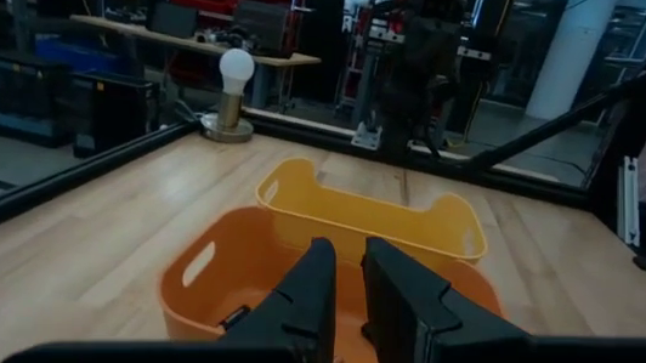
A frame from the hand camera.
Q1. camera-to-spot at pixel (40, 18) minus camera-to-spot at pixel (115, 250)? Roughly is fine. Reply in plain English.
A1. by 259 cm

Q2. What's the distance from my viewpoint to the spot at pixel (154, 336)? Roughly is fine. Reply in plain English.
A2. Its depth is about 28 cm.

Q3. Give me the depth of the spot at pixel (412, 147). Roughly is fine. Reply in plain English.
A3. I'd estimate 77 cm.

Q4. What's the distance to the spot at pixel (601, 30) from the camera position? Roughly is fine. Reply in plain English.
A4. Around 389 cm.

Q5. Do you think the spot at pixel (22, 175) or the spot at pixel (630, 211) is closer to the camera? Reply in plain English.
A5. The nearer one is the spot at pixel (630, 211).

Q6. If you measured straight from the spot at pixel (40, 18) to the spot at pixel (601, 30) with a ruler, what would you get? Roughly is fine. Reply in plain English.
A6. Estimated: 496 cm.

